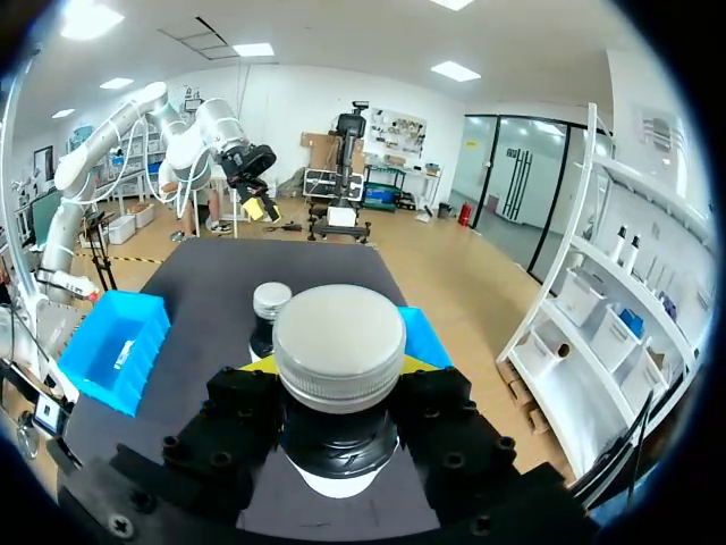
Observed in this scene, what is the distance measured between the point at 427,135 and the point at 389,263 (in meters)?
3.26

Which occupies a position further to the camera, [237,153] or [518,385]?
[518,385]

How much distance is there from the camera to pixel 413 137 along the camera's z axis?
411.0cm

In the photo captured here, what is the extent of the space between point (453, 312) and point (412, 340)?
1.64m

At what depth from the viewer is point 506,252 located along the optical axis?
10.789 ft

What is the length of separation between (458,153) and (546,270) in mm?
3095

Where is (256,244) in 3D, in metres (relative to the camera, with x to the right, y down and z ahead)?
(-0.297, -0.068, 0.730)

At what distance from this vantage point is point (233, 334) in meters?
0.41

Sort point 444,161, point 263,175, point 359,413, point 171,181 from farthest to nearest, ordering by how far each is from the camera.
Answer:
point 444,161
point 263,175
point 171,181
point 359,413

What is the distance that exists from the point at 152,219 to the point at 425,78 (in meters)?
4.94

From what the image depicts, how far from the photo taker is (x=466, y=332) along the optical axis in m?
1.69

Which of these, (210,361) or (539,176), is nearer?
(210,361)

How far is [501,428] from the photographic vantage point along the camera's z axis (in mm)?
915

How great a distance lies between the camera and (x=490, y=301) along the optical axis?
2.08 metres

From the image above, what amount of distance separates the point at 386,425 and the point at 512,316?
242.3cm

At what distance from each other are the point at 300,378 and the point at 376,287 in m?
0.57

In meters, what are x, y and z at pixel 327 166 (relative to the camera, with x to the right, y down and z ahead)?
(-0.384, -1.709, 3.870)

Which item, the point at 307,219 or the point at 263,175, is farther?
the point at 263,175

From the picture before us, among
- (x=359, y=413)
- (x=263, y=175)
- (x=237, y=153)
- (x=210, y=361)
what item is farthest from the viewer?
(x=263, y=175)

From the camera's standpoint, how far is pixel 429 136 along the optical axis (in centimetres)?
411.9

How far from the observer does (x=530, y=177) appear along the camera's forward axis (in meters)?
2.69

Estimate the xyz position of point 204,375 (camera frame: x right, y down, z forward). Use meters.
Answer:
(-0.239, 0.180, 0.313)

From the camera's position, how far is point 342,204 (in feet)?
8.85
